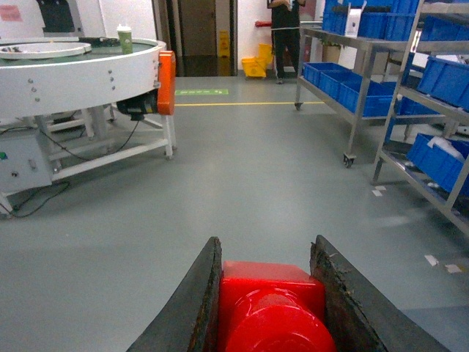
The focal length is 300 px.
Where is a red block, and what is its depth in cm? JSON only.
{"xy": [271, 311], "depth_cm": 7.1}
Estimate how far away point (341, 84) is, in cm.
239.5
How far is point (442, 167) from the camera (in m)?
1.601
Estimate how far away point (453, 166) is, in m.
1.530
